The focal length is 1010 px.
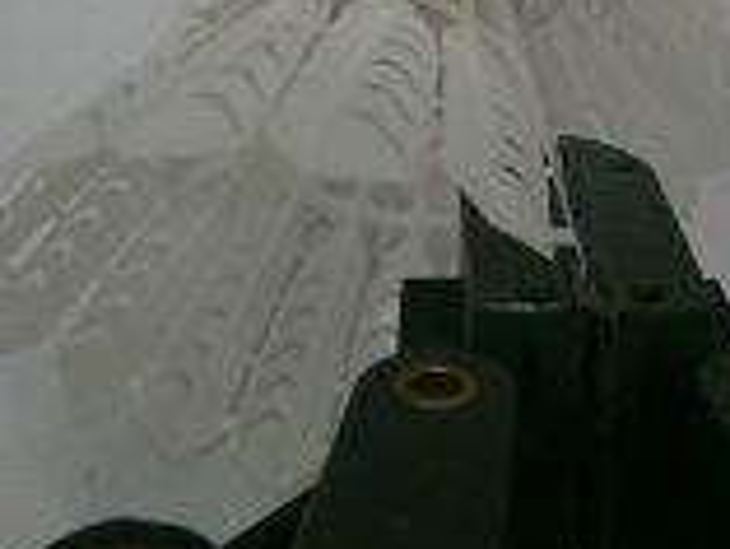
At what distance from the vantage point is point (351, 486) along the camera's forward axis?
0.061m

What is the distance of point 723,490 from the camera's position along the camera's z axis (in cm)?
6.5

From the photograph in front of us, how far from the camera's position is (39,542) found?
12.1 centimetres

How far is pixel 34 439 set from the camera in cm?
12.4

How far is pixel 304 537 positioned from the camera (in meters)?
0.058

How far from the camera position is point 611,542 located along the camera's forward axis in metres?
0.076

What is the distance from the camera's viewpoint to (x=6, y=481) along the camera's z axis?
0.123 meters

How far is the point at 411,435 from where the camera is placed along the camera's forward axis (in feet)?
0.213

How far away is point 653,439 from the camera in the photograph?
7.4cm
